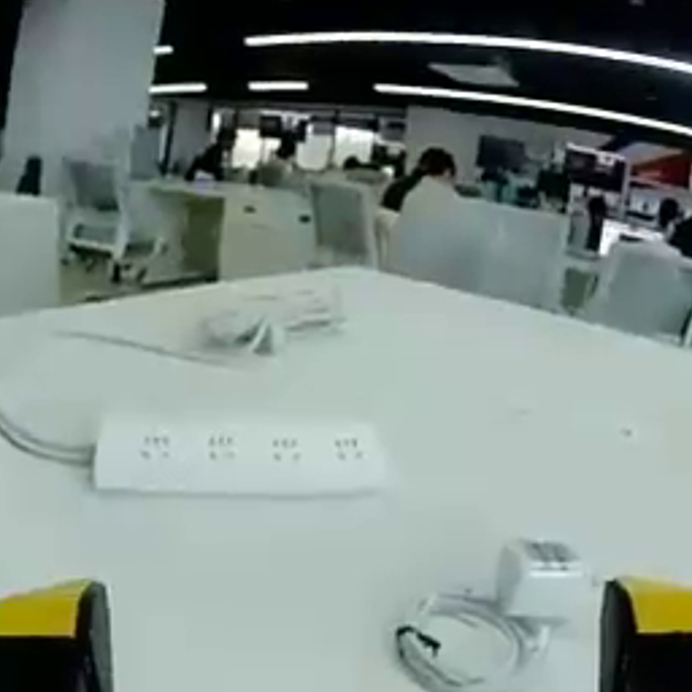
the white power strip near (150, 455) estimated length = 7.9 in
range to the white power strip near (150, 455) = 14.0 in
